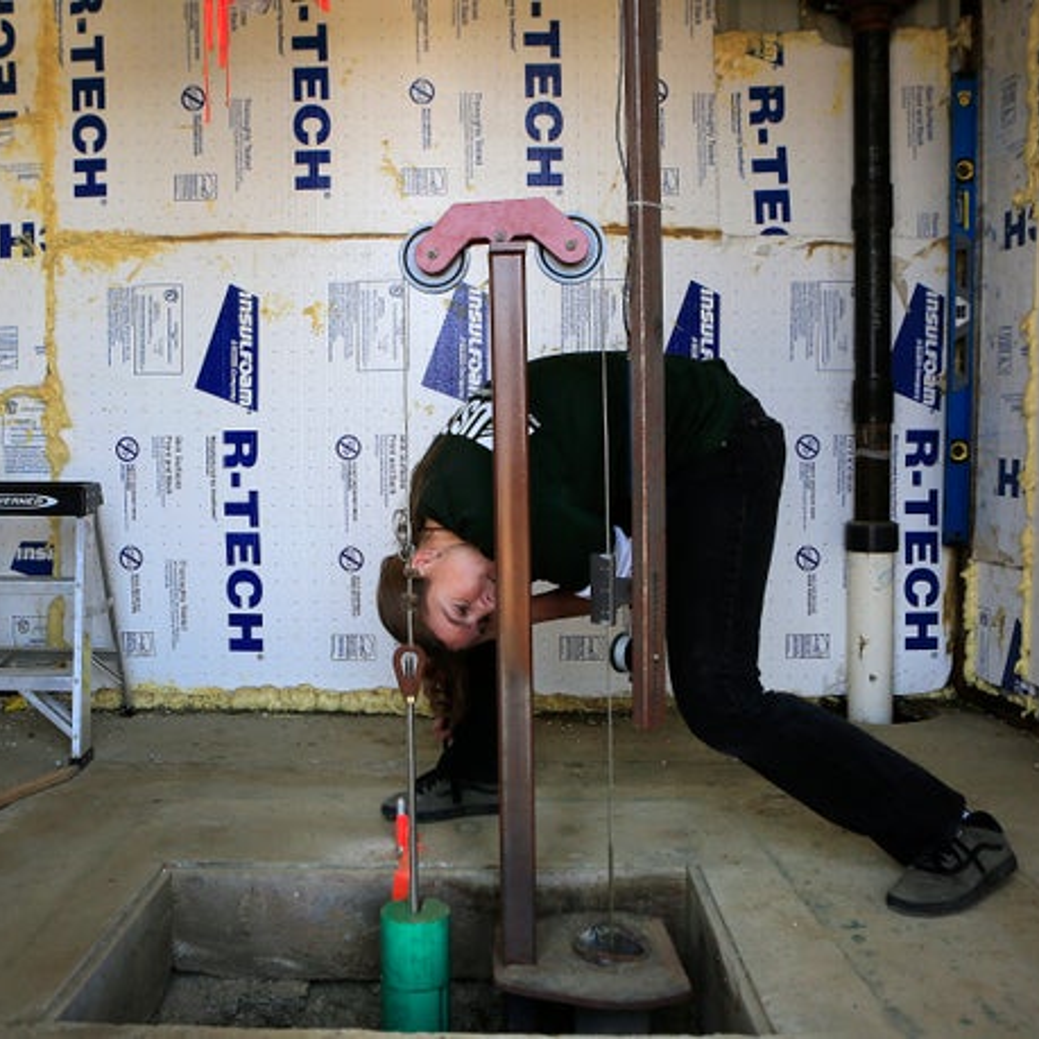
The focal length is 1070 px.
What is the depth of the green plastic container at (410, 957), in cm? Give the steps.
Endpoints: (424, 899), (424, 1032)
Physical size: about 19.7 cm
Size in the image = 1032 - 899 = 133 px
Distance from the camera = focal length * physical size / size in the image = 1070 * 19.7 / 133 = 158.5 cm
